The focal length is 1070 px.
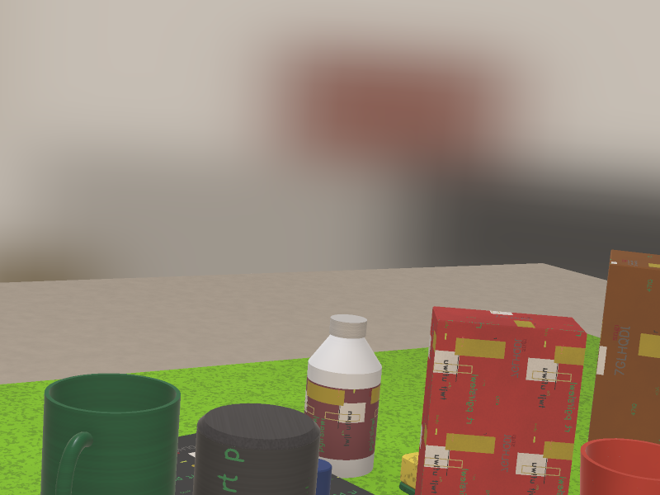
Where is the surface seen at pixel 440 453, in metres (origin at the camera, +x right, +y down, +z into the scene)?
(0.063, 0.116, 0.604)

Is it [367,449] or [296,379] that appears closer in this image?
[367,449]

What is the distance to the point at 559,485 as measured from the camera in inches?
23.84

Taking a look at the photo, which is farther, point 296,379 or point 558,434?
point 296,379

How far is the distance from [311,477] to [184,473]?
21.0cm

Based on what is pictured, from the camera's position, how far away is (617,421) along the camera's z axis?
74.0 cm

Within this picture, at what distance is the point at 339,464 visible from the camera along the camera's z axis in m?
0.85

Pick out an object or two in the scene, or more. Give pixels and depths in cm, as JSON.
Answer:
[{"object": "bottle", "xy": [345, 397], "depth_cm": 84.6}]

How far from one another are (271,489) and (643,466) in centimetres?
24.4

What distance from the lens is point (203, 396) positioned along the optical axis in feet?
3.41

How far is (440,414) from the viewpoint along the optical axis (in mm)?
600

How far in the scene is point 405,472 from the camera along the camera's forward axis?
32.85 inches

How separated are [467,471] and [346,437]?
0.839 feet

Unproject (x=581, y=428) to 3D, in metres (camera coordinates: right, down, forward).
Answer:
(0.243, 0.175, 1.034)

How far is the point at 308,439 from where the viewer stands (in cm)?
62.2

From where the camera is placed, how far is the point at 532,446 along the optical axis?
1.976 feet

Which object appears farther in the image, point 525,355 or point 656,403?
point 656,403

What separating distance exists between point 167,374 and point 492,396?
0.57 m
